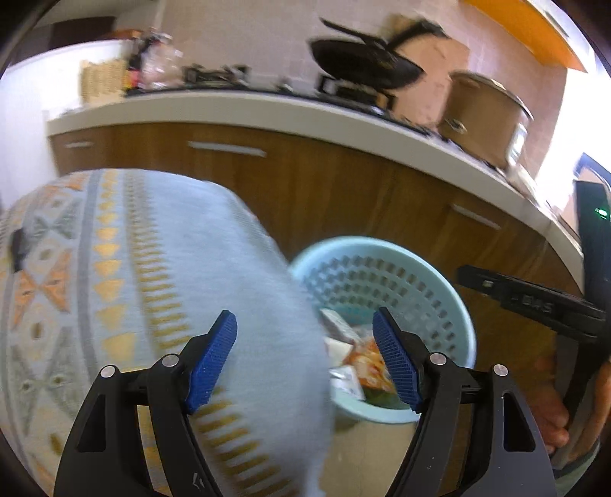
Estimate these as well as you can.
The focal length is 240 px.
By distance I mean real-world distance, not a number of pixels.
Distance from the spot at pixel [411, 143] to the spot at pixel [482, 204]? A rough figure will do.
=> 20 cm
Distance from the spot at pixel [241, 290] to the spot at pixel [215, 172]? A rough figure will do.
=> 31 cm
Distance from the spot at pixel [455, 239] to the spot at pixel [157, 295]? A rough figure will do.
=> 52 cm
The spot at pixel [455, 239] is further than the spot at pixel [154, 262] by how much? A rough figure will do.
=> 25 cm
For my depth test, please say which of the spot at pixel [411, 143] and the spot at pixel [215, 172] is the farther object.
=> The spot at pixel [215, 172]
